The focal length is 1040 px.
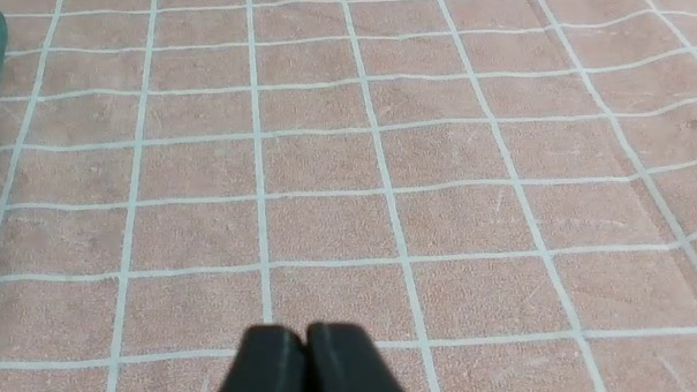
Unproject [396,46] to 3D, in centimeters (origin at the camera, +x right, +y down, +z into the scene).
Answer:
(2.2, -6.9, 48.3)

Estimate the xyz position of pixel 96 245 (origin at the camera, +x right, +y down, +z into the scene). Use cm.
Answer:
(-9.0, 1.8, 36.7)

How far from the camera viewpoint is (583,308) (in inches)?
13.71

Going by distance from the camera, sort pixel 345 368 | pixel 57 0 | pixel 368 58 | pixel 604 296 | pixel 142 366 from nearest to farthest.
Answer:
pixel 345 368 < pixel 142 366 < pixel 604 296 < pixel 368 58 < pixel 57 0

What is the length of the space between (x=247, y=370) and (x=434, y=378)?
22.7cm

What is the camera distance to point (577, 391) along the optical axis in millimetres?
320

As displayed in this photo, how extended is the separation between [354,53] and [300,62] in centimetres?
2.6

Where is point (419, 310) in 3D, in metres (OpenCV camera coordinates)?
(0.023, 0.037, 0.345)

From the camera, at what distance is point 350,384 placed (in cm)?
9.9

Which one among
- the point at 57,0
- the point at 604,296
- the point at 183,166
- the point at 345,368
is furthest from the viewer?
the point at 57,0

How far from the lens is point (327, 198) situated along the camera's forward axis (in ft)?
1.282

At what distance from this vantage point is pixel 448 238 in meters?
0.374

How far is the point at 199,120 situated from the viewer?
432 mm

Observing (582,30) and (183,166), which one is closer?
(183,166)

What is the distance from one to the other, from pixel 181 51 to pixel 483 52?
0.139 metres

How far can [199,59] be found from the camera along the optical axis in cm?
47.3

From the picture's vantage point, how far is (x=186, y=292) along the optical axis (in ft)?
1.144

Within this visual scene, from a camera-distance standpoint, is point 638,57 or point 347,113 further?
point 638,57

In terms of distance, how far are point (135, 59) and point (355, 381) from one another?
39.4cm

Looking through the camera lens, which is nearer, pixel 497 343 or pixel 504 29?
pixel 497 343

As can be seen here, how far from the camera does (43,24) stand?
19.55 inches

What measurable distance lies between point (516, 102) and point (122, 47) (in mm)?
182

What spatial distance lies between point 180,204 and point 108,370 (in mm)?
83
